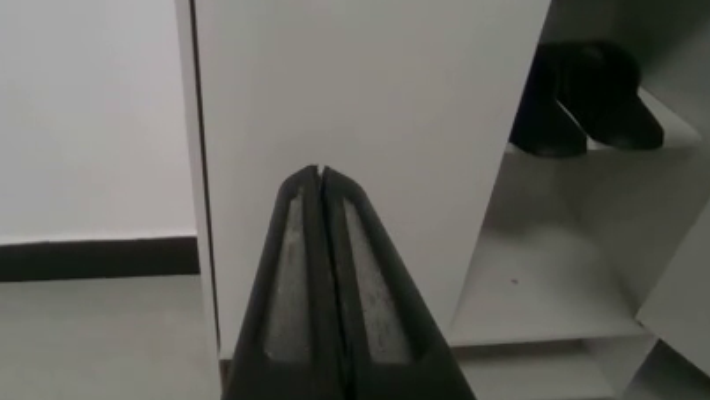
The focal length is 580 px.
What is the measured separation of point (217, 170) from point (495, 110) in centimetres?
23.5

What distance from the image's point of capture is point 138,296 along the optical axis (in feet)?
2.83

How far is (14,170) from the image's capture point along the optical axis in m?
0.74

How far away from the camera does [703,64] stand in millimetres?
662

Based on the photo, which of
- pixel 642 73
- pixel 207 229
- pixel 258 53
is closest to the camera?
pixel 258 53

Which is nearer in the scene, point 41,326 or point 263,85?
point 263,85

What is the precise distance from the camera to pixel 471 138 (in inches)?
20.07

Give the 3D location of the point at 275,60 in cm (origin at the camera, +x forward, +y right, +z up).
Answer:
(41.6, -5.9, 10.2)

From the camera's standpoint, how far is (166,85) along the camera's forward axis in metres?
0.72

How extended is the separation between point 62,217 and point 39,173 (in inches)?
3.23

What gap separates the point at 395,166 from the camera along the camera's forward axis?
507 millimetres

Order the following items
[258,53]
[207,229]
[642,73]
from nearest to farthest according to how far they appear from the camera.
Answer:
[258,53], [207,229], [642,73]

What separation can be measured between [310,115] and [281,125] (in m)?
0.03

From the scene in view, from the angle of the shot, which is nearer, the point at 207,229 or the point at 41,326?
the point at 207,229

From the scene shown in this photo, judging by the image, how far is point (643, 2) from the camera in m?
0.75

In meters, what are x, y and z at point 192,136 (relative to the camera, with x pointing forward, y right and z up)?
(0.427, -0.125, 0.049)

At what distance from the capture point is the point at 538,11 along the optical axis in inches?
17.67

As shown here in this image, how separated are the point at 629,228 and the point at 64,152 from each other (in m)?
0.76

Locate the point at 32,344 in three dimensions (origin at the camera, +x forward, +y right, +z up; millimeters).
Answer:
(778, -473, -212)

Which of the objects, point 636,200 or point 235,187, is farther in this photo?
point 636,200

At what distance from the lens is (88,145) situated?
2.452 feet

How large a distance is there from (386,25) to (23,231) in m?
0.67

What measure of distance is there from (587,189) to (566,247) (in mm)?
92
